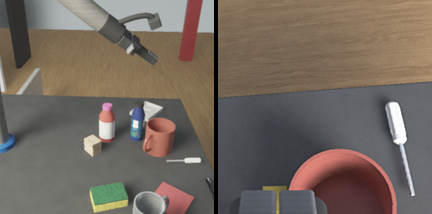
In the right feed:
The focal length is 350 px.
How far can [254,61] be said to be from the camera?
122.6 centimetres

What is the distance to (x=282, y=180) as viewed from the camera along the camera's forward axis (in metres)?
0.403

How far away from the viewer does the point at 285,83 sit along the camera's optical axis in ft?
3.876

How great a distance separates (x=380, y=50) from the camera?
120.1 centimetres

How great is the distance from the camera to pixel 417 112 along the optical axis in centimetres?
42.4

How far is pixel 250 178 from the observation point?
407mm

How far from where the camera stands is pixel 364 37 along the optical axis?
1227mm

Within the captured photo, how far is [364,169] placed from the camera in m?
0.345

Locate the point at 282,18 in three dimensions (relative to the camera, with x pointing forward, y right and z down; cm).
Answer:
(129.3, -16.0, -33.3)

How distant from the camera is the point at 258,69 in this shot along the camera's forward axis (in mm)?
1212
